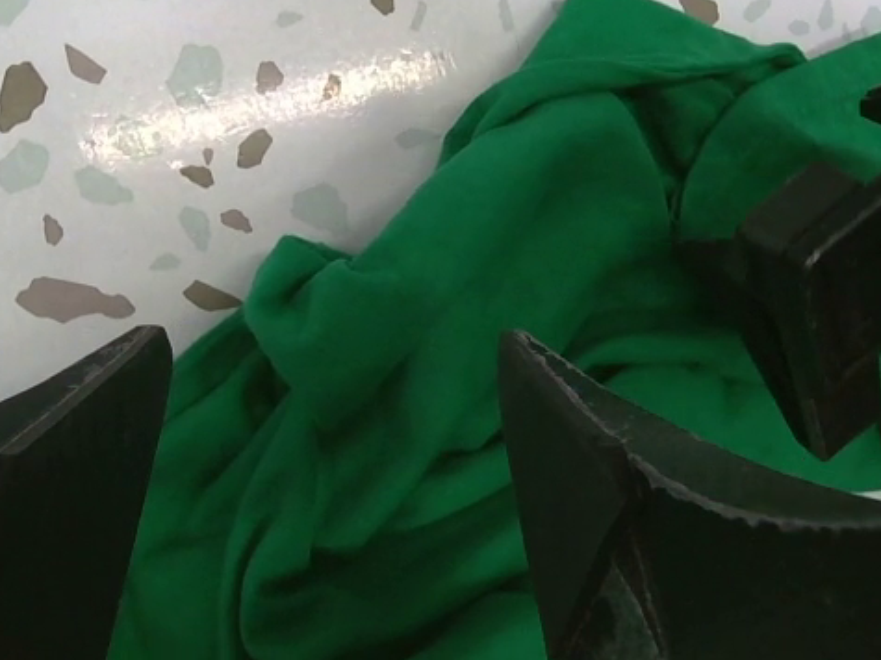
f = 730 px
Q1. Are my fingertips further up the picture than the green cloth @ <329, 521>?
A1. yes

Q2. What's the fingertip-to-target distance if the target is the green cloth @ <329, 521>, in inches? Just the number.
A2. 2.7

